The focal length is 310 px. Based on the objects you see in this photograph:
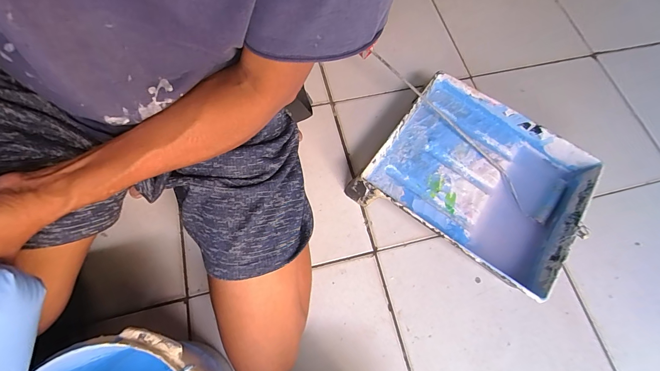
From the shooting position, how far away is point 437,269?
0.544 meters

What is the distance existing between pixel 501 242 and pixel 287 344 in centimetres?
40.3

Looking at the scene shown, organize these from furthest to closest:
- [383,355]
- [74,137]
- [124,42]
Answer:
1. [383,355]
2. [74,137]
3. [124,42]

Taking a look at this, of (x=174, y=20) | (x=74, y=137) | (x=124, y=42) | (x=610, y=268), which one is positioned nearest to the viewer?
(x=174, y=20)

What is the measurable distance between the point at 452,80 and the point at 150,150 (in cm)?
53.5

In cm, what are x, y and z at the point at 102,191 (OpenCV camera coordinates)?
(-20.5, 0.6, 28.1)

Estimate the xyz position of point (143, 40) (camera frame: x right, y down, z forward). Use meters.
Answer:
(-0.151, -0.118, 0.252)

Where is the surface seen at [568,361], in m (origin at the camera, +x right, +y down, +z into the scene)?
(0.378, 0.279, 0.494)

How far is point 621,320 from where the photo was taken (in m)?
0.518

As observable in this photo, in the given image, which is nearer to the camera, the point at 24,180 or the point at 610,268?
the point at 24,180

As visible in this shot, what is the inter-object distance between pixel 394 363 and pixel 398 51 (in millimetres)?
617

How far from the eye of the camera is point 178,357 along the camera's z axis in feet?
1.034

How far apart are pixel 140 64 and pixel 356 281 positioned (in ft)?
1.402

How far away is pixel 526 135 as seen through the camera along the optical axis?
58.5 cm

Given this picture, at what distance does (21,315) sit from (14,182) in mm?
110

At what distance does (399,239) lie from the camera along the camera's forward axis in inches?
22.01

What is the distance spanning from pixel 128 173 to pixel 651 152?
0.952 m

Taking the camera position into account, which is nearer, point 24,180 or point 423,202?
point 24,180

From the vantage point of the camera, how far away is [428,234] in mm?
554

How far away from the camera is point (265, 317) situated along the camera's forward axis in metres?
0.386

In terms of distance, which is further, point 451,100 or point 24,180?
point 451,100

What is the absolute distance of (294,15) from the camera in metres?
0.223

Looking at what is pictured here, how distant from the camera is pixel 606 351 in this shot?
504 millimetres
